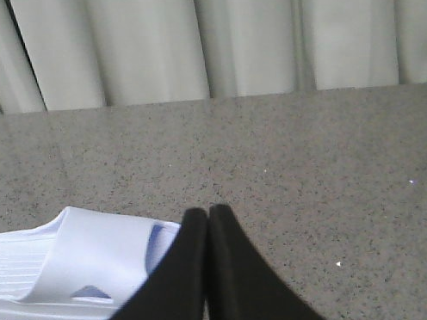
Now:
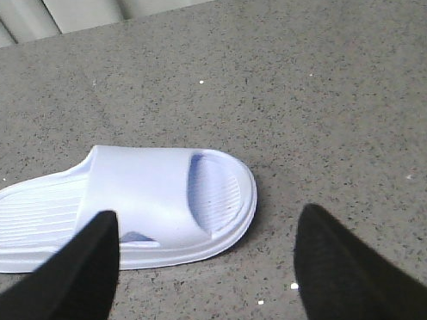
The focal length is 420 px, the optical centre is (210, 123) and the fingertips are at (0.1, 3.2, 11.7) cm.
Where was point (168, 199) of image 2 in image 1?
[127, 260]
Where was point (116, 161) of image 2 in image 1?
[85, 223]
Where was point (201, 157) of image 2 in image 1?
[161, 228]
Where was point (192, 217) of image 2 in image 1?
[148, 277]
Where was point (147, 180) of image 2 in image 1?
[111, 240]
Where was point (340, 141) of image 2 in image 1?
[284, 228]
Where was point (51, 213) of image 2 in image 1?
[13, 267]
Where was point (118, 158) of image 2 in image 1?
[86, 220]
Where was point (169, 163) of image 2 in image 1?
[132, 229]
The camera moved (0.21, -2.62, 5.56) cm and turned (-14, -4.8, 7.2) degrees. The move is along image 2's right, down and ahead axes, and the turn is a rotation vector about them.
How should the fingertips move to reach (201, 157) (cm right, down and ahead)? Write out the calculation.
In image 1: (161, 228)
Lens distortion: small
Corrected for the turn = (161, 228) rotated by (14, 4.8, -7.2) degrees = (204, 126)
Shift in y = 126 − 157 = -31 px
Pixels from centre = 126 − 123 = 3 px
Depth = (focal length × move down − pixels from centre × move ahead) / shift = (420 × (-2.62) − 3 × 5.56) / (-31) = (-1100.4 − 16.68) / (-31) = -1117.08 / (-31) = 36.0 cm
Right of the camera = (x − centre x) × depth / focal length = (201 − 210) × 36.0 / 420 = -0.8 cm
Down from the camera = (y − centre y) × depth / focal length = (157 − 123) × 36.0 / 420 = 2.9 cm
Offset = (right, down, depth) − fingertips = (-0.8, 2.9, 36.0) − (0.1, 3.2, 11.7) = (-0.9, -0.3, 24.3) cm
Between the fingers? no
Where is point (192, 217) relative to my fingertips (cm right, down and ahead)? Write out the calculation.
In image 1: (148, 277)
Lens distortion: small
Corrected for the turn = (148, 277) rotated by (14, 4.8, -7.2) degrees = (198, 172)
Shift in y = 172 − 217 = -45 px
Pixels from centre = 172 − 123 = 49 px
Depth = (focal length × move down − pixels from centre × move ahead) / shift = (420 × (-2.62) − 49 × 5.56) / (-45) = (-1100.4 − 272.44) / (-45) = -1372.84 / (-45) = 30.5 cm
Right of the camera = (x − centre x) × depth / focal length = (192 − 210) × 30.5 / 420 = -1.3 cm
Down from the camera = (y − centre y) × depth / focal length = (217 − 123) × 30.5 / 420 = 6.8 cm
Offset = (right, down, depth) − fingertips = (-1.3, 6.8, 30.5) − (0.1, 3.2, 11.7) = (-1.4, 3.6, 18.8) cm
Between the fingers? no
